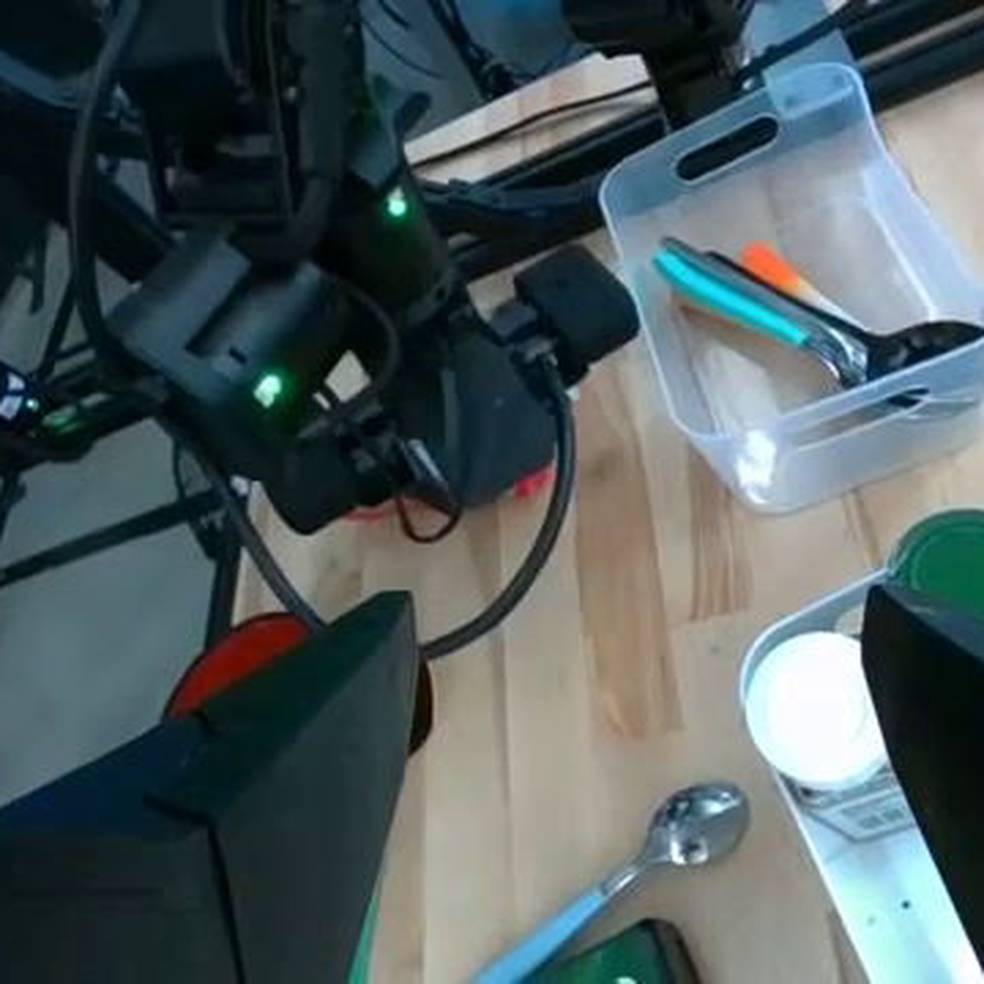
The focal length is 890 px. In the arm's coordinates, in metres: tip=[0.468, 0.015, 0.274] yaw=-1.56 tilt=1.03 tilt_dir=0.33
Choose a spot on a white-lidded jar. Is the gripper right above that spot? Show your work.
White-lidded jar: at (807, 701)
Spot straight below the gripper: (965, 927)
Gap right in the picture ≈ -0.019 m
Gap up in the picture ≈ 0.048 m
Picture right, in the arm's axes = (cos(yaw), sin(yaw)) = (cos(-1.56), sin(-1.56)) = (0.011, -1.000)
Picture up, in the arm's axes = (-sin(yaw), cos(yaw)) = (1.000, 0.011)
Move = gap right · picture right + gap up · picture up = -0.019 · (0.011, -1.000) + 0.048 · (1.000, 0.011) = (0.048, 0.020) m
Goal = tip + move = (0.468, 0.015) + (0.048, 0.020) = (0.516, 0.035) m
Length of the move = √(0.048² + 0.020²) = 0.052 m
Lined up (within 0.02 m)? 0.052 ≥ 0.02, so no
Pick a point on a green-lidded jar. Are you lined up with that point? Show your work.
Green-lidded jar: at (966, 561)
Spot straight below the gripper: (965, 927)
Gap right in the picture ≈ 0.033 m
Gap up in the picture ≈ 0.083 m
Picture right, in the arm's axes = (cos(yaw), sin(yaw)) = (cos(-1.56), sin(-1.56)) = (0.011, -1.000)
Picture up, in the arm's axes = (-sin(yaw), cos(yaw)) = (1.000, 0.011)
Move = gap right · picture right + gap up · picture up = 0.033 · (0.011, -1.000) + 0.083 · (1.000, 0.011) = (0.083, -0.032) m
Goal = tip + move = (0.468, 0.015) + (0.083, -0.032) = (0.551, -0.017) m
Length of the move = √(0.083² + (-0.032)²) = 0.089 m
Lined up (within 0.02 m)? 0.089 ≥ 0.02, so no
